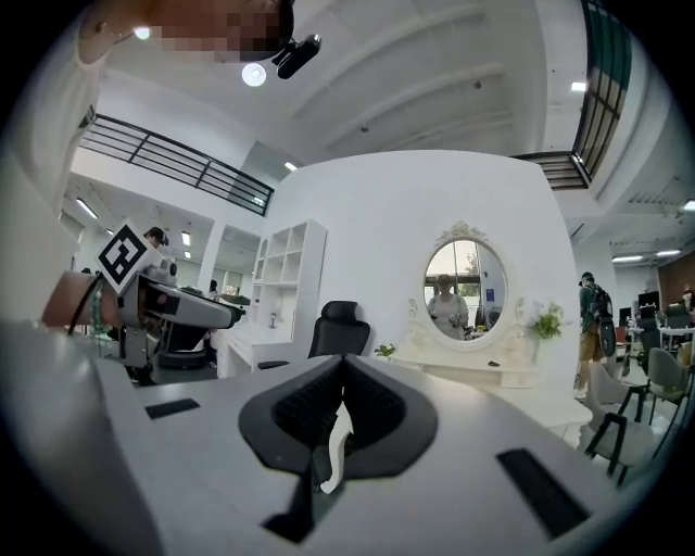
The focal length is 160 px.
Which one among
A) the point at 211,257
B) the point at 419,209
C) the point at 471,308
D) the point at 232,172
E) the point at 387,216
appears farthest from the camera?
the point at 232,172

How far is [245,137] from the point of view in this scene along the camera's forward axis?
10.891 feet

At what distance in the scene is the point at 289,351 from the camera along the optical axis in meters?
1.237

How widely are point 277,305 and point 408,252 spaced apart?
1584mm

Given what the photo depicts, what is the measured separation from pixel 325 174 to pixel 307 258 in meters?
1.444

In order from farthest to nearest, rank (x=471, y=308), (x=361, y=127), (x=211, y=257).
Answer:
(x=361, y=127) > (x=211, y=257) > (x=471, y=308)

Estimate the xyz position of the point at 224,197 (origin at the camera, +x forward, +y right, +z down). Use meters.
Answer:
(2.827, -2.652, -1.655)

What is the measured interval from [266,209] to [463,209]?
3.854 metres

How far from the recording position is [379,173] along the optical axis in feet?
4.767

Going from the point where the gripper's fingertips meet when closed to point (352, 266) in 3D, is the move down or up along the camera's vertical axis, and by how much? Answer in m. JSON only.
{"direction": "up", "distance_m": 0.121}

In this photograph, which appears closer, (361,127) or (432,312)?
(432,312)

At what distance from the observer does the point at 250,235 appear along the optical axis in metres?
3.109

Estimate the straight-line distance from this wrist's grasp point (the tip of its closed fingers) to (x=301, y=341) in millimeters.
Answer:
1411

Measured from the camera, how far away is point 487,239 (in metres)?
0.745

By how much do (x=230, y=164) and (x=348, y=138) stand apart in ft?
11.186

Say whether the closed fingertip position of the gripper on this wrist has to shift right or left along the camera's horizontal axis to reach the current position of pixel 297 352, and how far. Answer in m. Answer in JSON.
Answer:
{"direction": "left", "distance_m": 0.433}

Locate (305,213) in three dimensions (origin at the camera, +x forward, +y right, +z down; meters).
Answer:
(2.176, -0.597, -0.854)

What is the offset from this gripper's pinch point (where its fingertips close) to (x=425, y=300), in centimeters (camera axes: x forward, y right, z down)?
(79.0, 45.2, 9.7)

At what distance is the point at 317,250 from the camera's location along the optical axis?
63.71 inches

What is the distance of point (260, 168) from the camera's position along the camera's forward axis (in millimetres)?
3865

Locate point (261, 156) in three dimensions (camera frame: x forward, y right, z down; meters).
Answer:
(3.903, -2.575, -3.475)

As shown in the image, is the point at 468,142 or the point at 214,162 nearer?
the point at 214,162

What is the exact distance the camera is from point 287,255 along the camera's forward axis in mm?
1602

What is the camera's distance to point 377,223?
1.335 meters

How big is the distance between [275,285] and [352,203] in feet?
3.833

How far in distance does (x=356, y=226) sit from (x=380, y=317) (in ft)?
2.764

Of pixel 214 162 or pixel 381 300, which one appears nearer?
pixel 381 300
